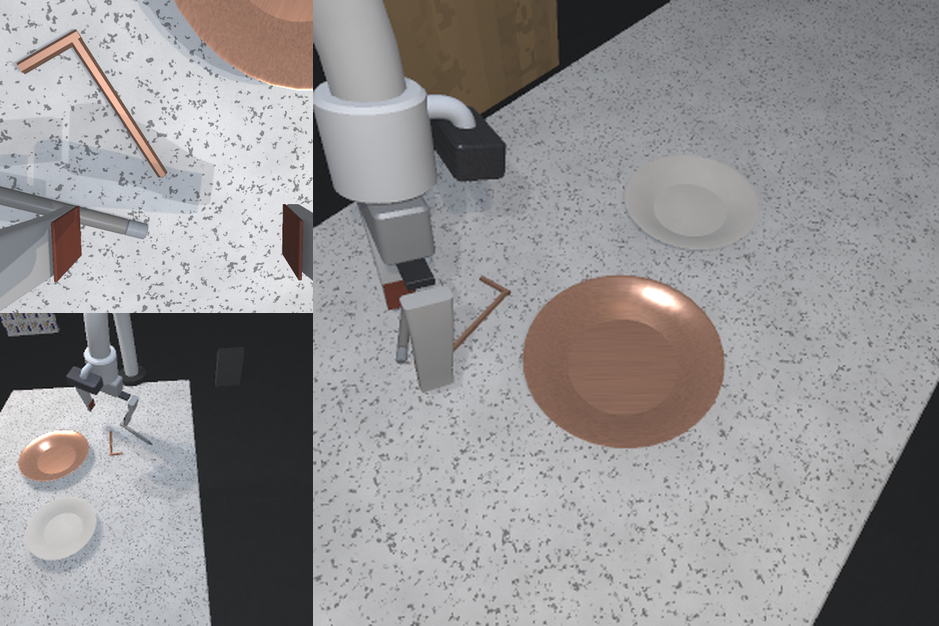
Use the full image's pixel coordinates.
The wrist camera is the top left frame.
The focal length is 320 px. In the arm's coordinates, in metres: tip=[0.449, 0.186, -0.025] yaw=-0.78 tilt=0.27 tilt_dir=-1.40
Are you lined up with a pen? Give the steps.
Pen: pixel (52, 205)
Spot straight below the gripper: (169, 196)
Offset right in the picture ≈ -0.063 m
Offset up in the picture ≈ 0.004 m
Picture right, in the arm's axes = (cos(yaw), sin(yaw)) = (cos(-0.78), sin(-0.78)) = (0.711, -0.703)
Picture up, in the arm's axes = (-sin(yaw), cos(yaw)) = (0.703, 0.711)
Move = offset right × picture right + offset up × picture up = -0.063 × (0.711, -0.703) + 0.004 × (0.703, 0.711) = (-0.042, 0.047) m
Target = tip + move = (0.449, 0.186) + (-0.042, 0.047) = (0.407, 0.233) m
Length of the move = √((-0.042)² + 0.047²) = 0.063 m
Lined up (within 0.02 m)? 0.063 ≥ 0.02, so no
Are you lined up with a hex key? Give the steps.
Hex key: pixel (102, 83)
Spot straight below the gripper: (169, 196)
Offset right in the picture ≈ -0.032 m
Offset up in the picture ≈ 0.067 m
Picture right, in the arm's axes = (cos(yaw), sin(yaw)) = (cos(-0.78), sin(-0.78)) = (0.711, -0.703)
Picture up, in the arm's axes = (-sin(yaw), cos(yaw)) = (0.703, 0.711)
Move = offset right × picture right + offset up × picture up = -0.032 × (0.711, -0.703) + 0.067 × (0.703, 0.711) = (0.024, 0.070) m
Target = tip + move = (0.449, 0.186) + (0.024, 0.070) = (0.473, 0.256) m
Length of the move = √(0.024² + 0.070²) = 0.074 m
Lined up (within 0.02 m)? 0.074 ≥ 0.02, so no
